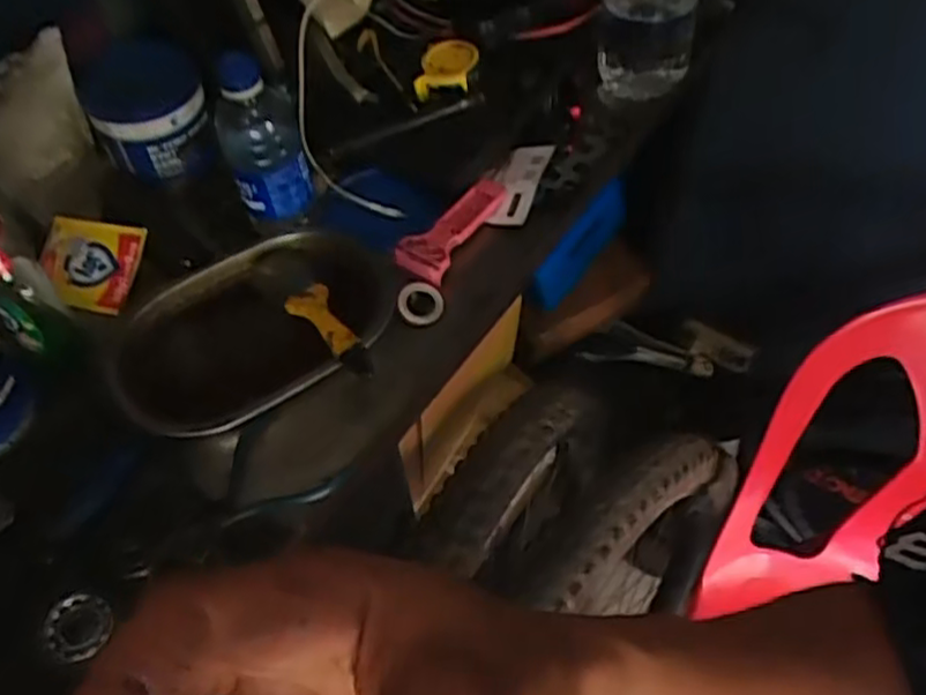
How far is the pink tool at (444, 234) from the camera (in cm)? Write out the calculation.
Opposite edges: (489, 179), (416, 276)
Physical size parallel to the image plane: about 10.6 cm
Apparent size = sqrt((489 - 416)^2 + (276 - 179)^2) = 121 px
Focal length: about 780 px
Depth = focal length * physical size / apparent size = 780 * 10.6 / 121 = 68.3 cm
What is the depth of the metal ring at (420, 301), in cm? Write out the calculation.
Opposite edges: (396, 303), (444, 303)
Physical size parallel to the image plane: about 3.9 cm
Apparent size = 444 - 396 = 48 px
Depth = focal length * physical size / apparent size = 780 * 3.9 / 48 = 63.4 cm
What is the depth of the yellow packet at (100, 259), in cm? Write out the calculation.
Opposite edges: (42, 251), (136, 275)
Physical size parallel to the image plane: about 8.3 cm
Apparent size = sqrt((136 - 42)^2 + (275 - 251)^2) = 97 px
Depth = focal length * physical size / apparent size = 780 * 8.3 / 97 = 66.7 cm
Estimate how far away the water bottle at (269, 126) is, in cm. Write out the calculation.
Opposite edges: (236, 51), (281, 222)
Physical size parallel to the image plane: about 14.5 cm
Apparent size = sqrt((281 - 236)^2 + (222 - 51)^2) = 177 px
Depth = focal length * physical size / apparent size = 780 * 14.5 / 177 = 63.9 cm
